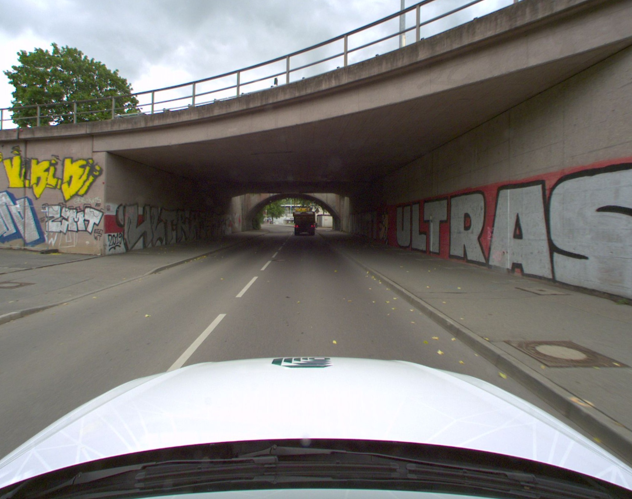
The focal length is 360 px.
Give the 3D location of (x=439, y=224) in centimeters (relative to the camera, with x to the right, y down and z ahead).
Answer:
(504, -105, 1492)

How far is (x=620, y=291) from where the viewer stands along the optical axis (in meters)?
6.67

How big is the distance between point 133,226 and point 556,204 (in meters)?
16.9

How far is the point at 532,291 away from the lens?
7.62 m

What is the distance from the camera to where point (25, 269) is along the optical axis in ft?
34.0

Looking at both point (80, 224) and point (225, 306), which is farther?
point (80, 224)

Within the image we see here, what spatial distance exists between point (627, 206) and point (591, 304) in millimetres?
1803

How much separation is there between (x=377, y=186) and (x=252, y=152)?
45.4 ft

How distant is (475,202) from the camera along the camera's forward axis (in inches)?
464

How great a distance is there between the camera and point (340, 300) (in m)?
7.41

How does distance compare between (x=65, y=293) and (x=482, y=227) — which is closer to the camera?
(x=65, y=293)

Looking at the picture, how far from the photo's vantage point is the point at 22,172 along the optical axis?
15326mm

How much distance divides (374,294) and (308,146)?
817cm

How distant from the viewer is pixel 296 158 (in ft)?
55.5

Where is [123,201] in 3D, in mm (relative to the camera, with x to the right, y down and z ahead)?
(-9020, -2233, 16098)

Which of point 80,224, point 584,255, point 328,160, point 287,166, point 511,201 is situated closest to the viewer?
point 584,255

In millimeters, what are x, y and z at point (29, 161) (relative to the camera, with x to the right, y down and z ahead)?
(-13063, -3931, 15296)

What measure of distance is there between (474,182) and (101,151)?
14720 mm

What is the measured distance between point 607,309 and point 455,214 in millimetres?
7393

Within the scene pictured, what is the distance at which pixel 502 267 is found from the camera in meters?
10.3

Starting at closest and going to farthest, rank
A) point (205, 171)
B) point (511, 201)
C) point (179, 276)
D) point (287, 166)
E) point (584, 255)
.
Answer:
point (584, 255)
point (511, 201)
point (179, 276)
point (287, 166)
point (205, 171)

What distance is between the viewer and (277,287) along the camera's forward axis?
29.1 ft

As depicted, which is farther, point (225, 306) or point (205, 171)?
point (205, 171)
